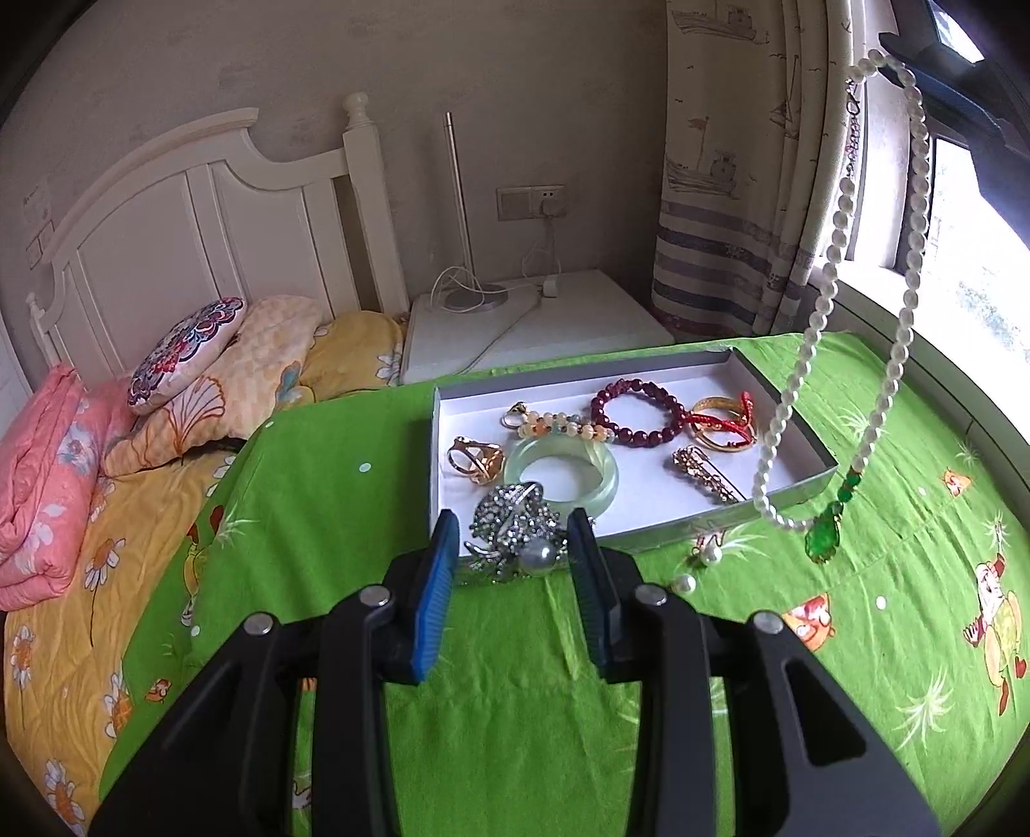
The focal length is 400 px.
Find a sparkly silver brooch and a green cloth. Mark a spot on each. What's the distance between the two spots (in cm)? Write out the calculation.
Sparkly silver brooch: pixel (523, 533), depth ≈ 11.4 cm
Green cloth: pixel (513, 742), depth ≈ 15.0 cm
Offset across the image ≈ 12.6 cm
Depth offset = 15.0 - 11.4 = 3.6 cm
Total distance = √(offset across the image² + depth offset²) = √(12.6² + 3.6²) = 13.1 cm
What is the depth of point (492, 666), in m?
0.184
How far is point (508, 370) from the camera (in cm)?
39.2
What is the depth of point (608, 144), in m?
0.797
